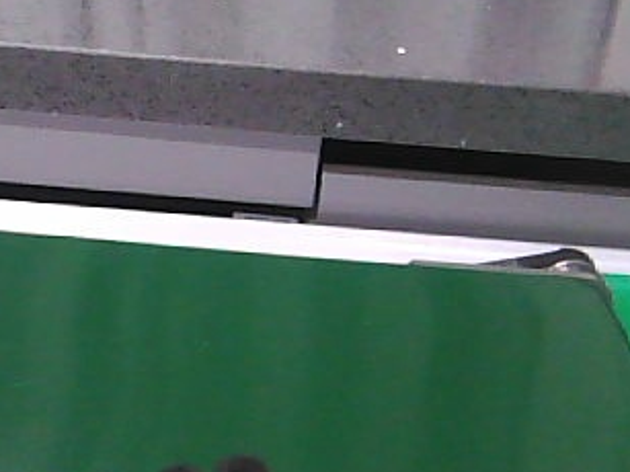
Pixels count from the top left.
Camera distance of the spot at pixel (132, 204), in centimetres? Just the number. Answer: 59.8
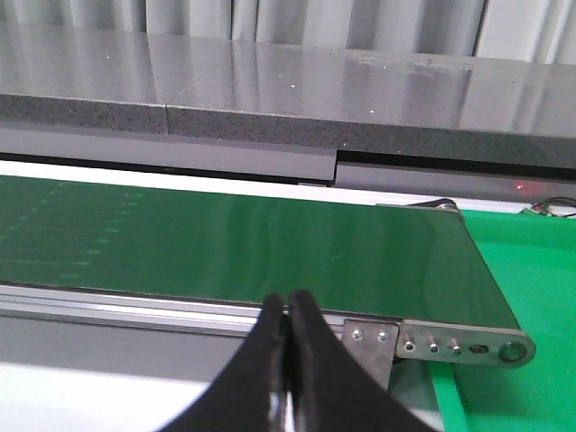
Camera distance of the spot at pixel (242, 263), in centimetres? Just the number. Answer: 31.9
